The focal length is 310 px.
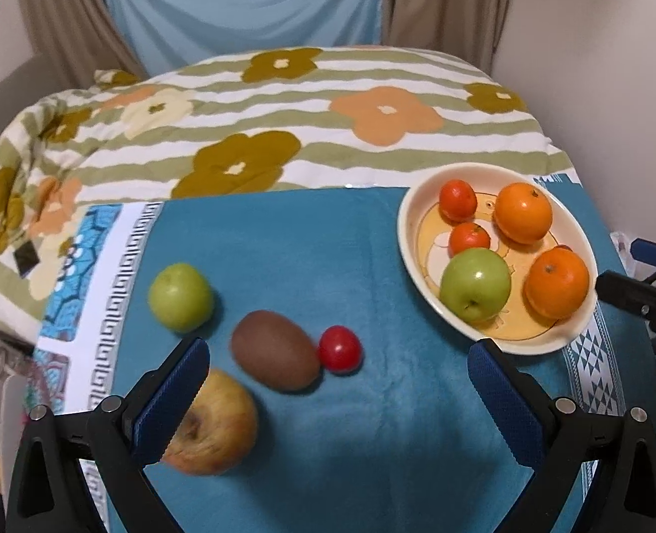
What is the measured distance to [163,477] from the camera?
16.5 centimetres

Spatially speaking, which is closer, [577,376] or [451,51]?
[577,376]

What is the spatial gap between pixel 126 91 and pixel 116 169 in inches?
20.65

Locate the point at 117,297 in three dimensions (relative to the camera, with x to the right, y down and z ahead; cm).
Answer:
(-20.5, 3.3, 24.7)

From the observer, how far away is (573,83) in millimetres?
604

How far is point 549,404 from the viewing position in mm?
61

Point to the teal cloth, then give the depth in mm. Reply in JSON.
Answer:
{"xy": [342, 445], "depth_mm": 183}

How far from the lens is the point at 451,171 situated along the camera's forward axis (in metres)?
0.273

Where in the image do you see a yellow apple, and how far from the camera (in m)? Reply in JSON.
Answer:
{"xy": [222, 425], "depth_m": 0.145}

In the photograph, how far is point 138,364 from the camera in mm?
214

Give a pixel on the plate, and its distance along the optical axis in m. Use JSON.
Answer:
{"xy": [410, 245], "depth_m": 0.234}

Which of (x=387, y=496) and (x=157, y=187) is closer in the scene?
(x=387, y=496)

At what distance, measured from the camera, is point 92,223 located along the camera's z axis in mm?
300

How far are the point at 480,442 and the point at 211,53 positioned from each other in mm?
1631

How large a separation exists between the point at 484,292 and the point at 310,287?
13.4cm

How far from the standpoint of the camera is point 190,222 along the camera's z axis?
0.295 m

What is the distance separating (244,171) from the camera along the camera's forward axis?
0.605 meters

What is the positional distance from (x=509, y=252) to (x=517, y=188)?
0.199 feet

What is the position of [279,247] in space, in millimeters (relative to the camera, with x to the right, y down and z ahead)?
(-43, -17, 274)

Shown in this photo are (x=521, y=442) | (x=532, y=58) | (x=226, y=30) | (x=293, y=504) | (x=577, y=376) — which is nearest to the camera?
(x=521, y=442)
